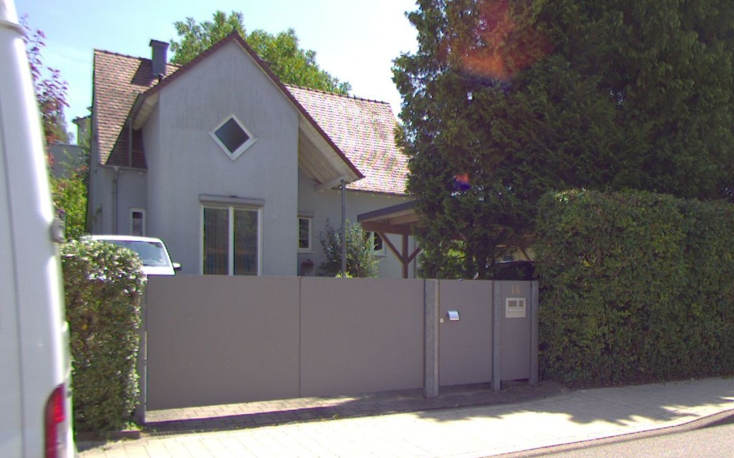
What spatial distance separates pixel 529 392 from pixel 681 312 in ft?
11.0

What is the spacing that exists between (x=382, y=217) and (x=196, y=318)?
45.8ft

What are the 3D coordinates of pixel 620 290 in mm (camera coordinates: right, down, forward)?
(3654, 842, 8599)

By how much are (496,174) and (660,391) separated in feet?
14.5

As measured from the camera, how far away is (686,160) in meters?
10.6

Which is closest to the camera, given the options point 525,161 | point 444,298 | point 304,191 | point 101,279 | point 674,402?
point 101,279

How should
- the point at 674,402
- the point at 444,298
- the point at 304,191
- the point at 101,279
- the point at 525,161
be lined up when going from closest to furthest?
the point at 101,279
the point at 674,402
the point at 444,298
the point at 525,161
the point at 304,191

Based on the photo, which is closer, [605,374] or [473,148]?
[605,374]

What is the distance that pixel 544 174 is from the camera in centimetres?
1058

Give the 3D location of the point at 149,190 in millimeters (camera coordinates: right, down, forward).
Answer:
(-726, -119, 2239)

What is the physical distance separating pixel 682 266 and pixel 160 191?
9082 mm

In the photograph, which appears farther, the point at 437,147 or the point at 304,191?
the point at 304,191

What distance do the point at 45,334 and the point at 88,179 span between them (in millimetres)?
496

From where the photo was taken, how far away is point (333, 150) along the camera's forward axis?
20450 millimetres

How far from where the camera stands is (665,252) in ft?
29.5

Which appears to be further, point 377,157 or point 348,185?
point 377,157

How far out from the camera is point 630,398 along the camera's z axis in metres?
7.35

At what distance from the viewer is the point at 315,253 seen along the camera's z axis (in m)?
22.7

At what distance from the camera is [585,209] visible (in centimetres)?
847

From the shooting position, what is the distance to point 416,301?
804cm

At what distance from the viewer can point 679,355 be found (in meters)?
9.28

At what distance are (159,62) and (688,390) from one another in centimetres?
788

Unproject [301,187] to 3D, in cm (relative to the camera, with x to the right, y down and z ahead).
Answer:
(-226, -136, 2273)
